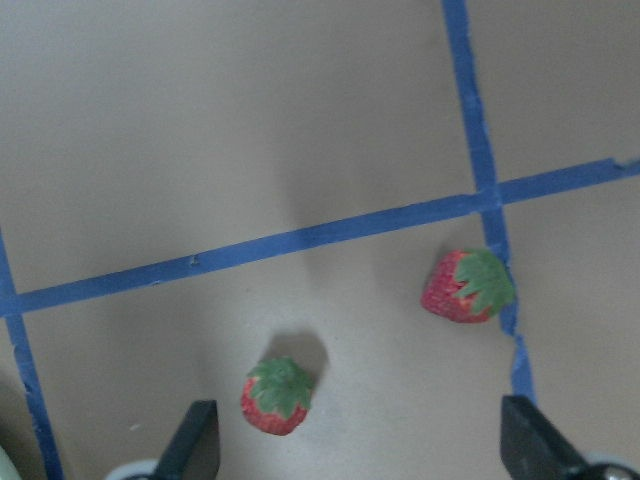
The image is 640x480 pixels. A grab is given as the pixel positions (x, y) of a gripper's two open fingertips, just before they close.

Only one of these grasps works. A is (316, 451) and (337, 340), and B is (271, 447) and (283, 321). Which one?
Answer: B

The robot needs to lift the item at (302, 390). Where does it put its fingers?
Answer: [[229, 361], [332, 412]]

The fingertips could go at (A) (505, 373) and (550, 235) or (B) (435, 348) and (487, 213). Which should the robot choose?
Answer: B

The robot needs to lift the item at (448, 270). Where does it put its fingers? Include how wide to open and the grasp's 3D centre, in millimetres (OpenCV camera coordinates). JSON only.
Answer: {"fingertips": [[460, 222], [462, 337]], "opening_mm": 50, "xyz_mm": [61, 17, 201]}

